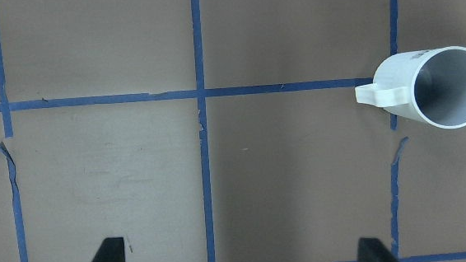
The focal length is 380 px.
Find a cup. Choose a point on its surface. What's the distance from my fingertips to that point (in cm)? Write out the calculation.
Where the fingertips would meet: at (238, 247), depth ~ 16.0 cm
Cup: at (434, 100), depth ~ 45.8 cm
Ahead = object depth - fingertip depth = 45.8 - 16.0 = 29.8 cm
Right of the fingertips ~ 25.8 cm
Down from the fingertips ~ -6.9 cm
Straight-line distance = sqrt(ahead**2 + right**2 + down**2) = sqrt(29.8**2 + 25.8**2 + (-6.9)**2) = 40.0 cm
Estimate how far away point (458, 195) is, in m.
0.493
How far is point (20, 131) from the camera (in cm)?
47.3
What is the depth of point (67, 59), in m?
0.464
